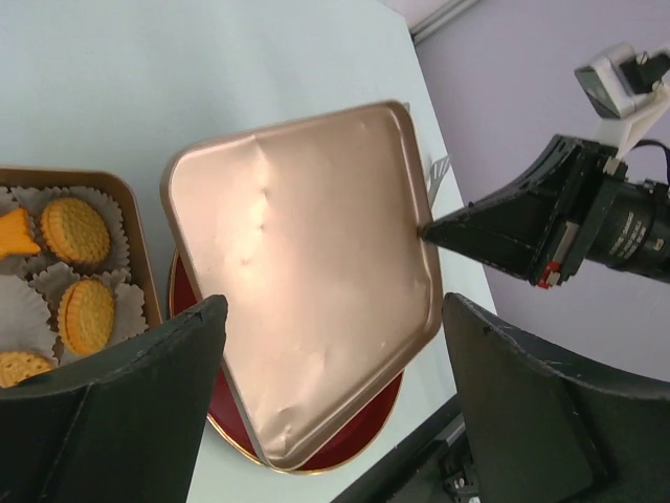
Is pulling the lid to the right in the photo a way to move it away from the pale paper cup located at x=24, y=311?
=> Yes.
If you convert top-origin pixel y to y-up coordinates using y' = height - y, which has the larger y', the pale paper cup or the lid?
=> The lid.
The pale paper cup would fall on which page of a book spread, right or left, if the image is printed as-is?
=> Left.
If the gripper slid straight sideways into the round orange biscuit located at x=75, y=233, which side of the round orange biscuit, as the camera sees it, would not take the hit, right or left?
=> Left.
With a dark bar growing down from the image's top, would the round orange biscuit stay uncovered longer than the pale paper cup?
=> No.
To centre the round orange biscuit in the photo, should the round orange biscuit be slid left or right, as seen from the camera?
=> Right.
